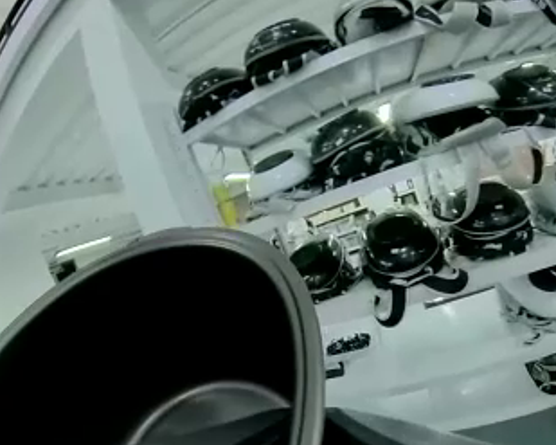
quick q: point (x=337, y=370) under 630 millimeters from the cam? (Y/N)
N
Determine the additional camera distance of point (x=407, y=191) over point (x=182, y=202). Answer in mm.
Estimated 4055 millimeters.
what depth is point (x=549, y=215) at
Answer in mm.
779 millimeters, roughly.
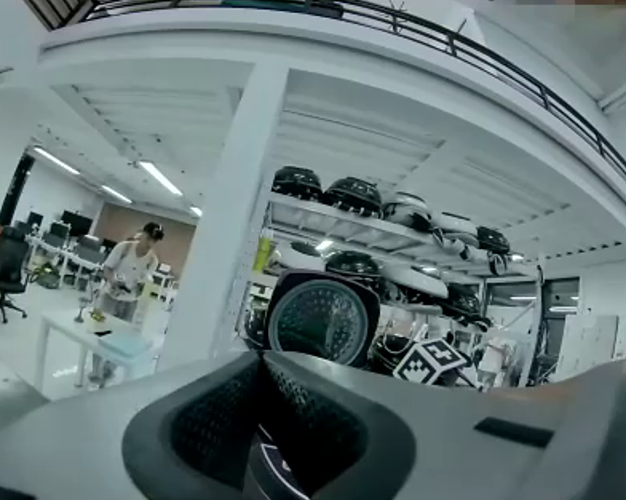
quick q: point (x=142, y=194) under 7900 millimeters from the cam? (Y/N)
Y
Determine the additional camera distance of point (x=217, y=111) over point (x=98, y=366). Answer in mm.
Estimated 555 millimeters.
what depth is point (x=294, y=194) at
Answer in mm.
1244 millimeters, roughly.
